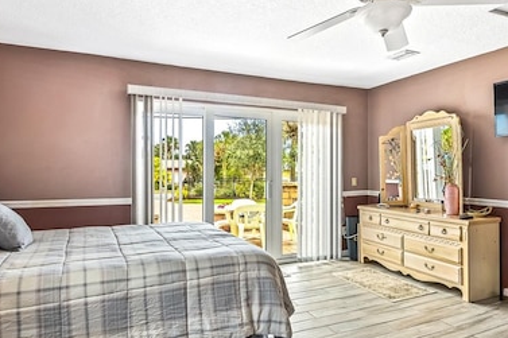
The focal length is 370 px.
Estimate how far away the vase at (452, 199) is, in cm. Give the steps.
Edges: (451, 182), (451, 216)
Physical size ≈ 35.4 cm
Size in the image = 216 − 182 = 34 px
Distance = focal length × physical size ÷ size in the image = 370 × 35.4 ÷ 34 = 385.2 cm
